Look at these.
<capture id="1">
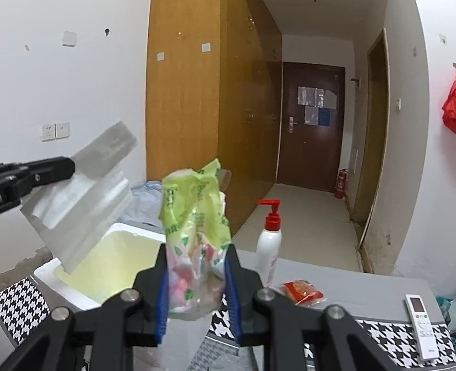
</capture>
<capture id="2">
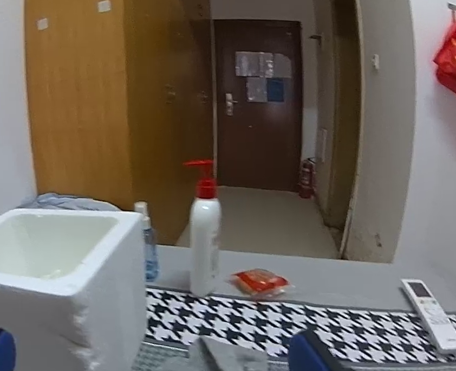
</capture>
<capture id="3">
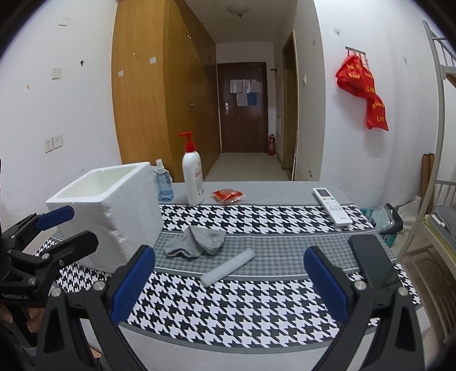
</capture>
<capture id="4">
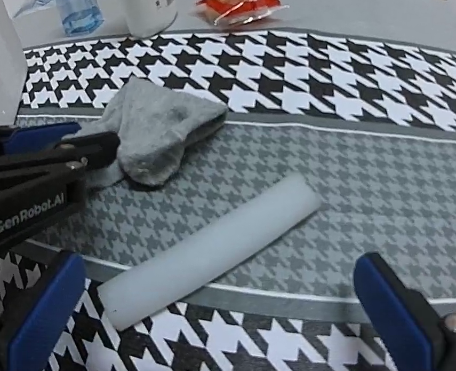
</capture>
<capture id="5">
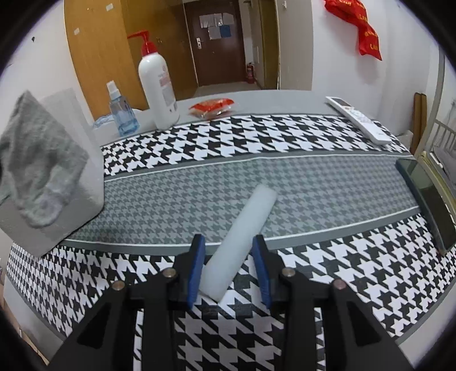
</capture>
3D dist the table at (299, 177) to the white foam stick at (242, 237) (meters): 0.10
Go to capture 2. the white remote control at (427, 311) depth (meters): 0.42
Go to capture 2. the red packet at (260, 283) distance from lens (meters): 0.48
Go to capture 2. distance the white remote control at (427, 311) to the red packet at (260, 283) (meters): 0.28
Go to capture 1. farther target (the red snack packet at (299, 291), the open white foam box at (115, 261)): red snack packet
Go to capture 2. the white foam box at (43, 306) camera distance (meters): 0.19
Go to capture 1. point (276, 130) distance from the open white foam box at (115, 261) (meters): 3.43
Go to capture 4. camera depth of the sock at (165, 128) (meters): 0.18
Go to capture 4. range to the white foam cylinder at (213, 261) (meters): 0.13
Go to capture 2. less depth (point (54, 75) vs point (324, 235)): point (54, 75)
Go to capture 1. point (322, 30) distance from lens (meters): 2.83
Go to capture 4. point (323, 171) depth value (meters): 0.17
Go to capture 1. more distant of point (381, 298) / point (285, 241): point (285, 241)
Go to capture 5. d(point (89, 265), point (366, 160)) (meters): 0.37
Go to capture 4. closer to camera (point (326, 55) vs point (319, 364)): point (319, 364)
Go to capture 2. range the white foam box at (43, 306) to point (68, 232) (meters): 0.17
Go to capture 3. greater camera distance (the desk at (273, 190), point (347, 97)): point (347, 97)
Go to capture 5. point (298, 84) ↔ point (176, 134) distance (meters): 1.39
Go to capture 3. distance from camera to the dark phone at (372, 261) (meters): 0.23
